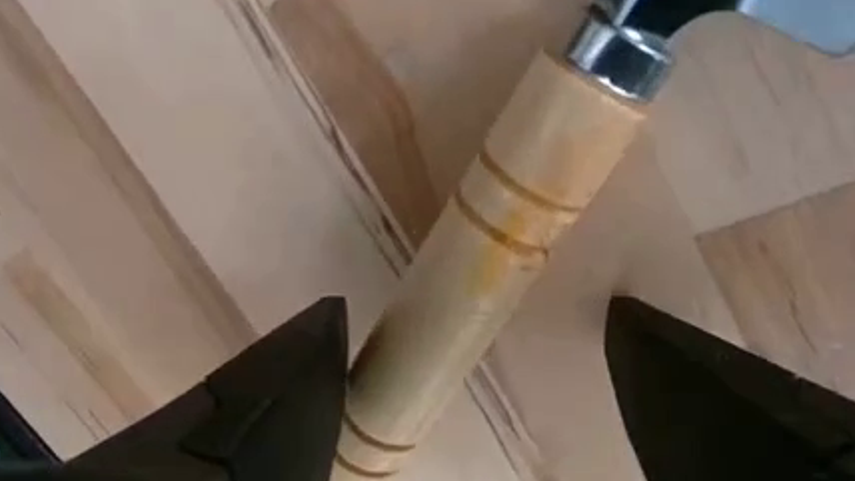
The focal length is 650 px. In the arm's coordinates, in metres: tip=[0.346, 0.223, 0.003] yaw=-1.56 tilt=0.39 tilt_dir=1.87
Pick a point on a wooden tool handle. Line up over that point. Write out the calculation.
Wooden tool handle: at (564, 128)
Where the gripper would land: (489, 321)
Error right in the picture ≈ 0.011 m
Error up in the picture ≈ 0.040 m
Picture right, in the arm's axes = (cos(yaw), sin(yaw)) = (cos(-1.56), sin(-1.56)) = (0.011, -1.000)
Picture up, in the arm's axes = (-sin(yaw), cos(yaw)) = (1.000, 0.011)
Move = error right × picture right + error up × picture up = 0.011 × (0.011, -1.000) + 0.040 × (1.000, 0.011) = (0.040, -0.011) m
New position = tip + move = (0.346, 0.223) + (0.040, -0.011) = (0.386, 0.212) m
Length of the move = √(0.040² + (-0.011)²) = 0.041 m
Lined up already (within 0.02 m)? 0.041 ≥ 0.02, so no
